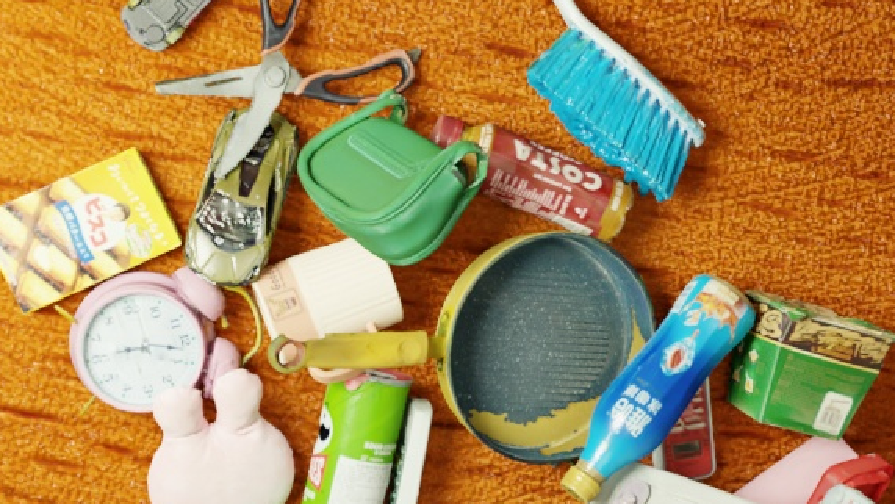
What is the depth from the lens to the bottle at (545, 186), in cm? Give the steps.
Edge pixels: (432, 137), (626, 217)
Real size across the line of sight ≈ 17.6 cm
Size in pixels = √((626 - 432)² + (217 - 137)²) = 210 px
Focal length ≈ 1440 px
Distance = focal length × real size / size in pixels = 1440 × 17.6 / 210 = 120.7 cm
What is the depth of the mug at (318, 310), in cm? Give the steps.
Edge pixels: (257, 279), (356, 374)
Real size across the line of sight ≈ 11.1 cm
Size in pixels = √((356 - 257)² + (374 - 279)²) = 137 px
Distance = focal length × real size / size in pixels = 1440 × 11.1 / 137 = 116.7 cm
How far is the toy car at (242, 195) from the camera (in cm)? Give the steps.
Edge pixels: (275, 113), (224, 286)
Real size across the line of sight ≈ 14.5 cm
Size in pixels = √((275 - 224)² + (286 - 113)²) = 180 px
Distance = focal length × real size / size in pixels = 1440 × 14.5 / 180 = 116.0 cm
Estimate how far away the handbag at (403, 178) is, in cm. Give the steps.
Edge pixels: (311, 138), (449, 234)
Real size across the line of sight ≈ 13.3 cm
Size in pixels = √((449 - 311)² + (234 - 138)²) = 168 px
Distance = focal length × real size / size in pixels = 1440 × 13.3 / 168 = 114.0 cm
